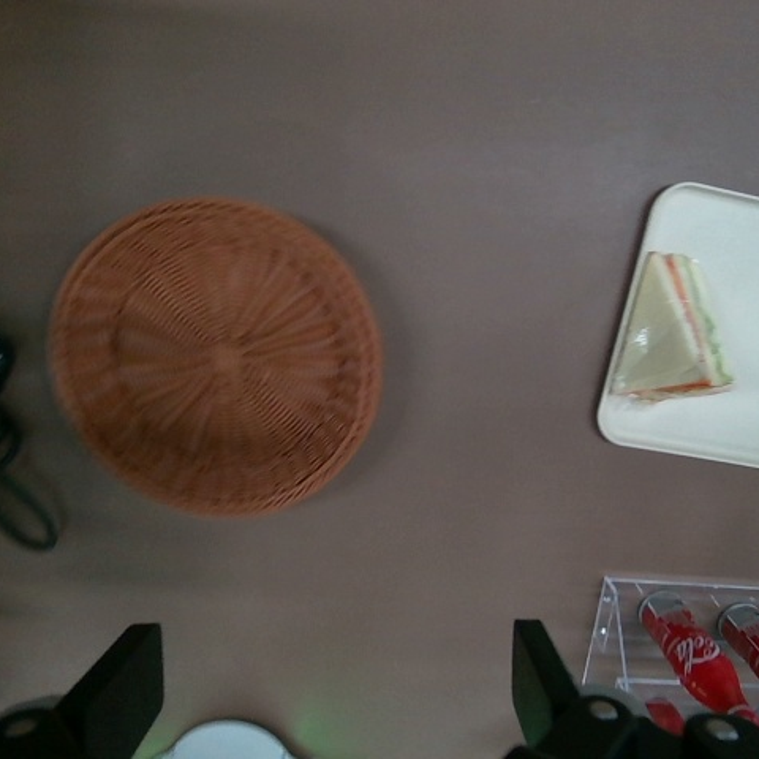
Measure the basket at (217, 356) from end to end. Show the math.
Real span ≈ 29.4 cm
Opposite edges: (49, 358), (381, 358)
Apparent span = 381 - 49 = 332 px
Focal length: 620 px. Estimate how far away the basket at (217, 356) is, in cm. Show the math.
Depth = focal length × real span / apparent span = 620 × 29.4 / 332 = 54.9 cm
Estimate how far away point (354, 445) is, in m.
0.567
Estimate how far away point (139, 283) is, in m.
0.555
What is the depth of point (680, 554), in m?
0.670
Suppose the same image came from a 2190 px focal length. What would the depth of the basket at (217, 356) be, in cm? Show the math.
Depth = focal length × real span / apparent span = 2190 × 29.4 / 332 = 193.9 cm
